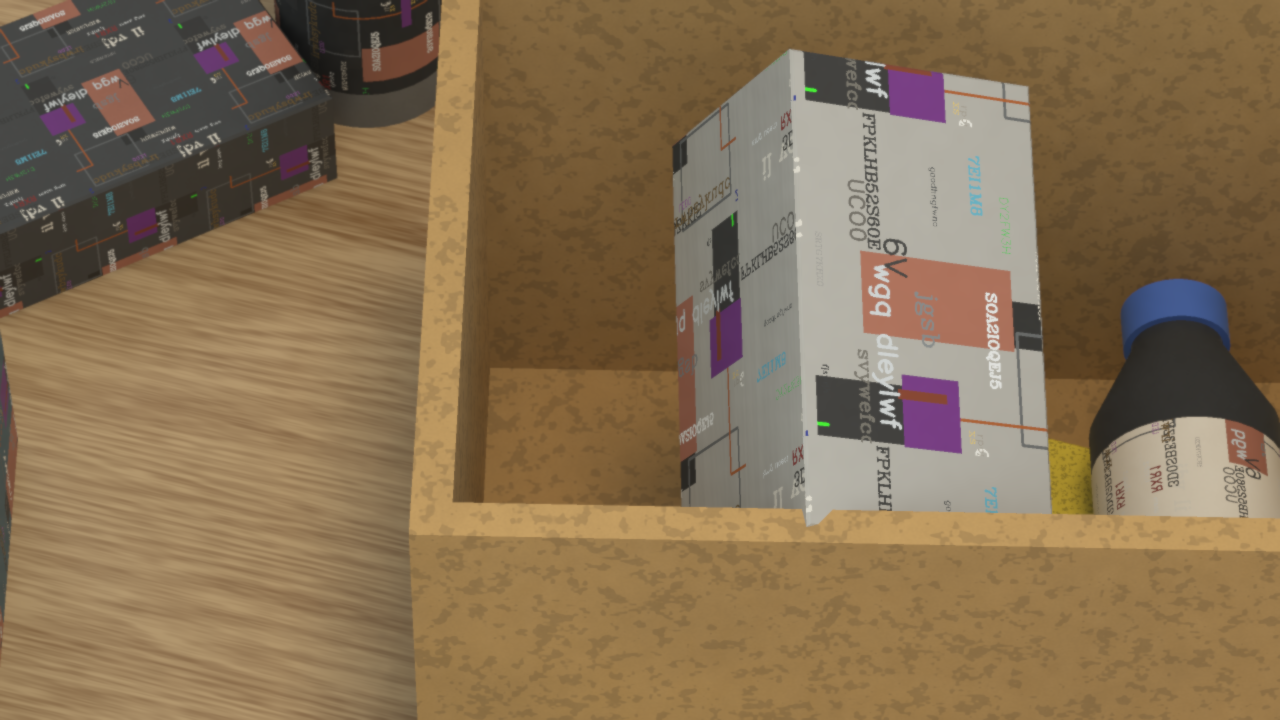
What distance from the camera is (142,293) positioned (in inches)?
48.41

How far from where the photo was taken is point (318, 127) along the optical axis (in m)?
1.238

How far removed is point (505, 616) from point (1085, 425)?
0.273m

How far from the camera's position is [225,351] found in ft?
3.988

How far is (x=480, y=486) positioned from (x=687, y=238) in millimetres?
136

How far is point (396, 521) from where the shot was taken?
1.175m

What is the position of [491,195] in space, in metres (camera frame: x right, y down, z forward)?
(-0.042, -0.046, 1.151)

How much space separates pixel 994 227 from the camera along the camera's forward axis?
1.009 meters

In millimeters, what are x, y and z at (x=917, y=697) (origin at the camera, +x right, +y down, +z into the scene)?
(68, 83, 1007)

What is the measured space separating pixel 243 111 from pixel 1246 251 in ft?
0.991

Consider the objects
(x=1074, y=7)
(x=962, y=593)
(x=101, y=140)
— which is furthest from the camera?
(x=101, y=140)

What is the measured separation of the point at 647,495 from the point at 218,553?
0.408ft

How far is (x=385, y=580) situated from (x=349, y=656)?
0.028 metres

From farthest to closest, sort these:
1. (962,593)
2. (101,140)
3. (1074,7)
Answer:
(101,140), (1074,7), (962,593)

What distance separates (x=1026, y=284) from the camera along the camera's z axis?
1008mm

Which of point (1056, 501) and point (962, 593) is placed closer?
point (962, 593)

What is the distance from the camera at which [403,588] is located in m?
1.160

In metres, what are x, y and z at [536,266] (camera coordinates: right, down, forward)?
(-0.030, -0.027, 1.174)

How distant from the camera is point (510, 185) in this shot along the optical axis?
114.7cm

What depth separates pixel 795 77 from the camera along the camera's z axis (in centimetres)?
99.8

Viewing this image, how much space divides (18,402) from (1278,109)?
37.6 centimetres

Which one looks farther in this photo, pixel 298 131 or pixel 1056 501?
pixel 298 131

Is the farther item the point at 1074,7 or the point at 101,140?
the point at 101,140
